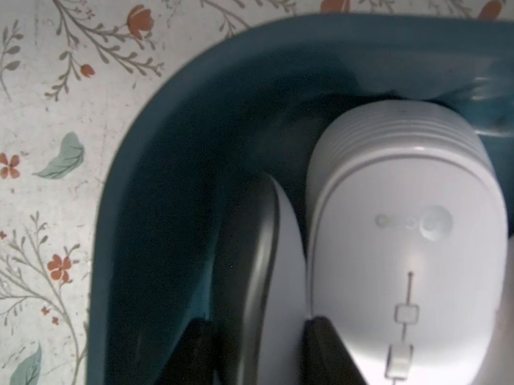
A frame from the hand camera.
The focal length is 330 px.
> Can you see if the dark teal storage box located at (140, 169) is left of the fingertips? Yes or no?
Yes.
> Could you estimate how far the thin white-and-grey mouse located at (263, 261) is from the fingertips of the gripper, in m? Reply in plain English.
The gap from the gripper tips to the thin white-and-grey mouse located at (263, 261) is around 0.029 meters.
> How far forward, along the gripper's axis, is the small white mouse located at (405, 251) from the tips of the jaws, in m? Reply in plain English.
The approach depth from the fingertips to the small white mouse located at (405, 251) is about 0.008 meters.
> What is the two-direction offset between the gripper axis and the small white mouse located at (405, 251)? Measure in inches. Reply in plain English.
The in-plane displacement from the gripper axis to the small white mouse located at (405, 251) amounts to 1.7 inches to the right and 0.8 inches up.
